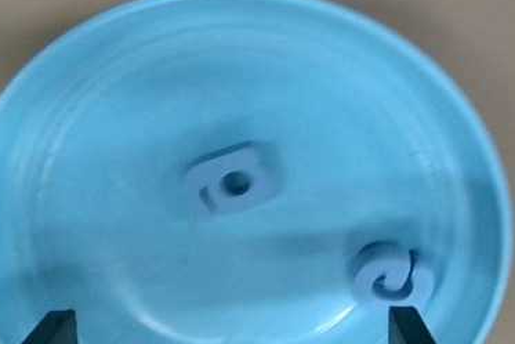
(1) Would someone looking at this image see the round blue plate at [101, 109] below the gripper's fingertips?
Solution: no
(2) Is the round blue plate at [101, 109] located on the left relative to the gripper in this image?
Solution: yes
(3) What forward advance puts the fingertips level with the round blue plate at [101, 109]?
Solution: 40 millimetres
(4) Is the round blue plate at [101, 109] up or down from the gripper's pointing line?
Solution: up
